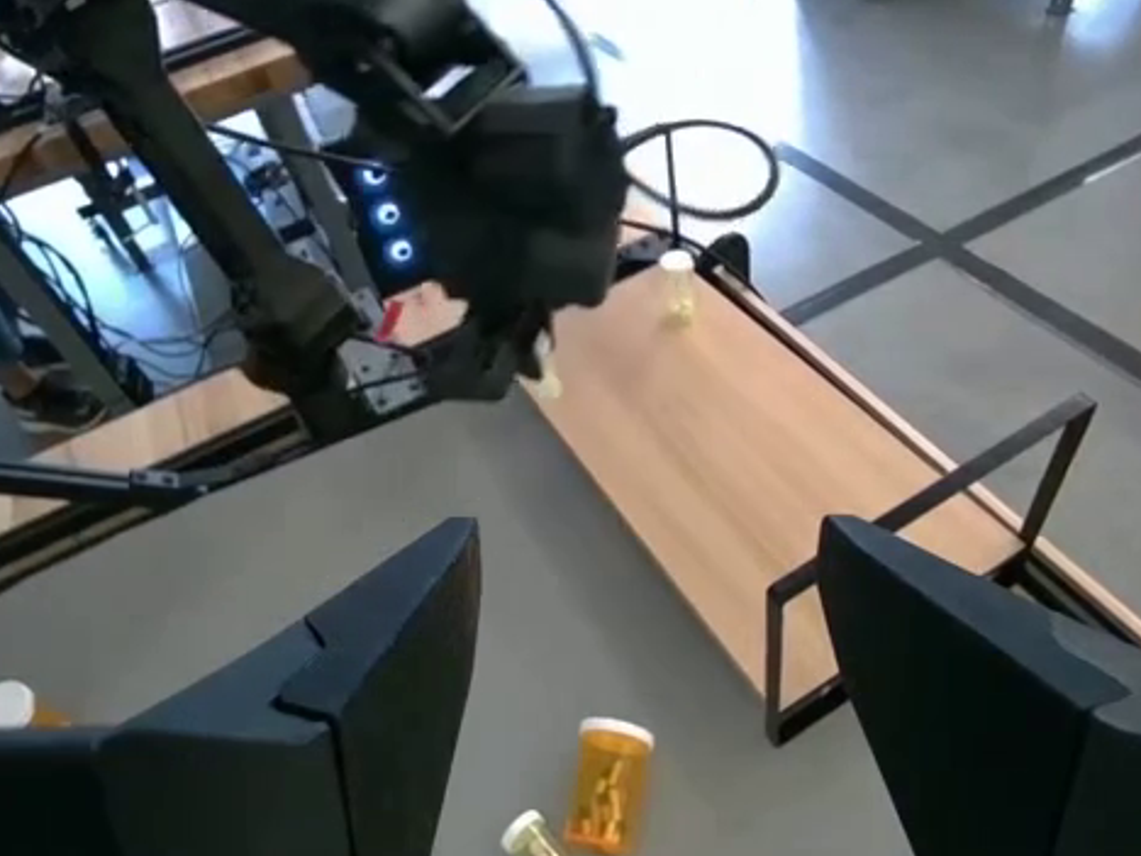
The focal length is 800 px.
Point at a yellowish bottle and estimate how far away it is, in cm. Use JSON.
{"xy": [615, 742], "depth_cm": 46.8}
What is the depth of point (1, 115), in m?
1.439
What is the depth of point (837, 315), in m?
1.953
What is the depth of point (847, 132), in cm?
251.9
